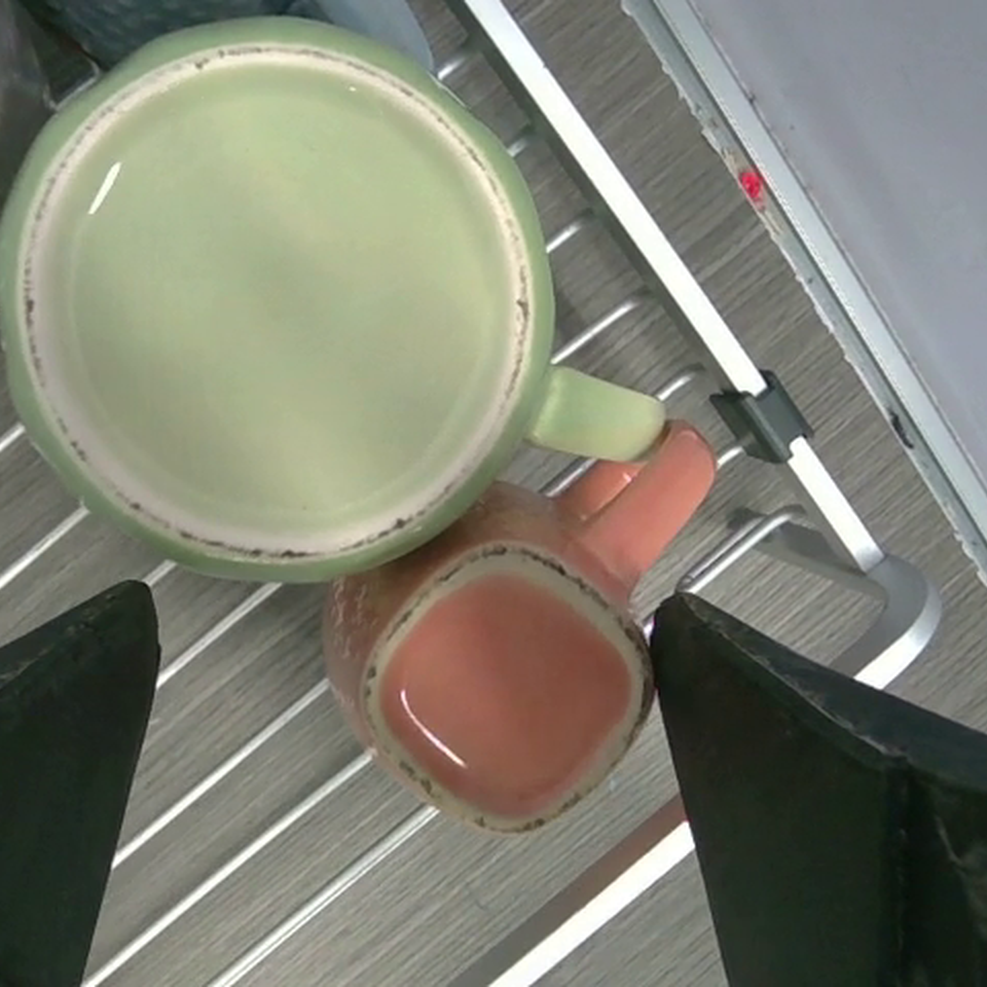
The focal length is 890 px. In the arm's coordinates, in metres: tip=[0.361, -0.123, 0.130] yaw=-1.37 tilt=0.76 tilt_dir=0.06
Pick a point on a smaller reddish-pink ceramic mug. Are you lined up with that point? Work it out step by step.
Smaller reddish-pink ceramic mug: at (486, 648)
Going straight down, the gripper lands at: (401, 612)
Offset right in the image ~ 0.012 m
Offset up in the image ~ -0.002 m
Image right, in the arm's axes = (cos(yaw), sin(yaw)) = (cos(-1.37), sin(-1.37)) = (0.199, -0.980)
Image up, in the arm's axes = (-sin(yaw), cos(yaw)) = (0.980, 0.199)
Move = offset right * image right + offset up * image up = 0.012 * (0.199, -0.980) + (-0.002) * (0.980, 0.199) = (0.000, -0.012) m
Target = tip + move = (0.361, -0.123) + (0.000, -0.012) = (0.361, -0.135) m
Length of the move = sqrt(0.000**2 + (-0.012)**2) = 0.012 m
Lined up (within 0.02 m)? 0.012 < 0.02, so yes
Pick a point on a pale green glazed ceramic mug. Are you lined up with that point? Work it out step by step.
Pale green glazed ceramic mug: at (274, 268)
Going straight down, the gripper lands at: (401, 612)
Offset right in the image ~ -0.020 m
Offset up in the image ~ 0.053 m
Image right, in the arm's axes = (cos(yaw), sin(yaw)) = (cos(-1.37), sin(-1.37)) = (0.199, -0.980)
Image up, in the arm's axes = (-sin(yaw), cos(yaw)) = (0.980, 0.199)
Move = offset right * image right + offset up * image up = -0.020 * (0.199, -0.980) + 0.053 * (0.980, 0.199) = (0.048, 0.030) m
Target = tip + move = (0.361, -0.123) + (0.048, 0.030) = (0.409, -0.093) m
Length of the move = sqrt(0.048**2 + 0.030**2) = 0.057 m
Lined up (within 0.02 m)? 0.057 >= 0.02, so no
